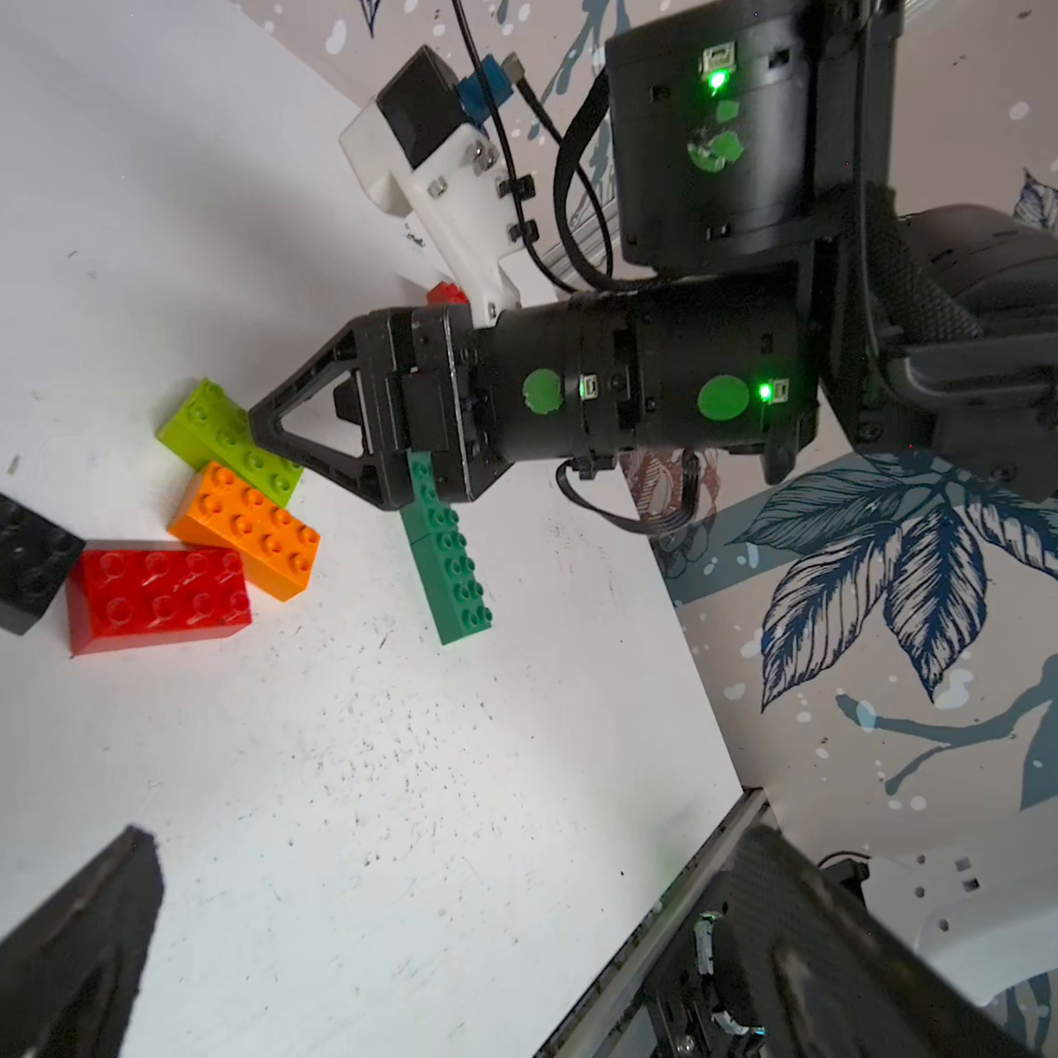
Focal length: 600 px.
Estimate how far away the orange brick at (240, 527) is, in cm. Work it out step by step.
Real size: about 6.3 cm
Opposite edges: (189, 495), (310, 570)
Size in the image = sqrt((310 - 189)^2 + (570 - 495)^2) = 142 px
Distance from the camera = focal length * real size / size in the image = 600 * 6.3 / 142 = 26.6 cm
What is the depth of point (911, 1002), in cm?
6.2
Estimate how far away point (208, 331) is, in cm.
32.5
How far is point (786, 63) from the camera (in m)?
0.15
